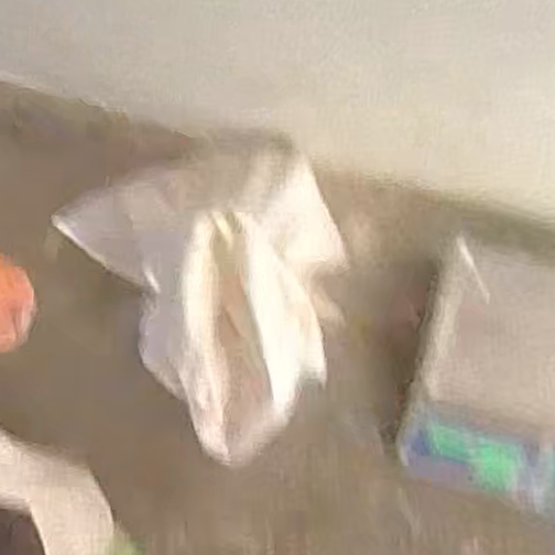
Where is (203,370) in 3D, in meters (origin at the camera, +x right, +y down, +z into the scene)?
(-0.097, 0.121, 1.047)

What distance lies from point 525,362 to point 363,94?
0.452 metres

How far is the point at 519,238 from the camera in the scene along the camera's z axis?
1221 millimetres

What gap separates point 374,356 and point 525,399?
21.9 cm

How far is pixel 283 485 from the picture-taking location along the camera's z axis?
3.842 feet

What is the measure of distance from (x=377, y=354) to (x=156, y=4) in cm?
60.5

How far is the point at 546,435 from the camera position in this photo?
1164mm

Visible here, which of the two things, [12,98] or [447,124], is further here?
[12,98]

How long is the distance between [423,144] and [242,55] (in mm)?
287

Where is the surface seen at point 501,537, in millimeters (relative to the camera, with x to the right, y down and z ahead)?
(304, 355, 1144)

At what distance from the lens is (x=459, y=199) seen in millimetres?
1218

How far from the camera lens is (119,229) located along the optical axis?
125.1 cm

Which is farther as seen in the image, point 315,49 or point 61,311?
point 61,311

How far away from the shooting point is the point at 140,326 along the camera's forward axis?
1.224 metres

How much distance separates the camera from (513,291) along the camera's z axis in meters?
1.221

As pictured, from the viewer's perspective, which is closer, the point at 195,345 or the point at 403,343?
the point at 195,345

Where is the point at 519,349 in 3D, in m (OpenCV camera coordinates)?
(0.348, 0.103, 1.204)

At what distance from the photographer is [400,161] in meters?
1.197

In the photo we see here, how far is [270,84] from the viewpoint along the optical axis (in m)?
1.165

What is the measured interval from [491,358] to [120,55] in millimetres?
708

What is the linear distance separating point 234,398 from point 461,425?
337 mm
